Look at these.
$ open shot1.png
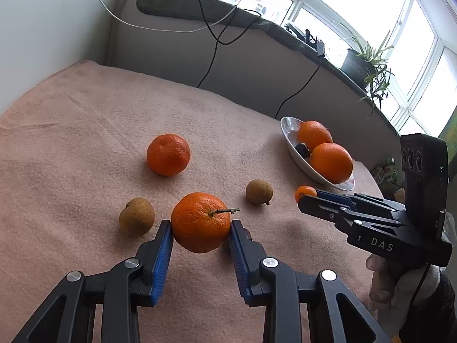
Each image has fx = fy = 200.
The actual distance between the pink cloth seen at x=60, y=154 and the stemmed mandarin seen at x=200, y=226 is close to 0.157 m.
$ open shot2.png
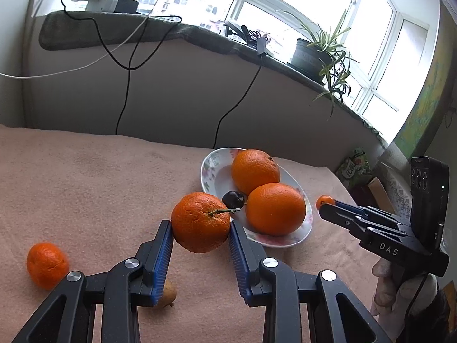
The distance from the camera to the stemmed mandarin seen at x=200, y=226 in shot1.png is 0.103 m.
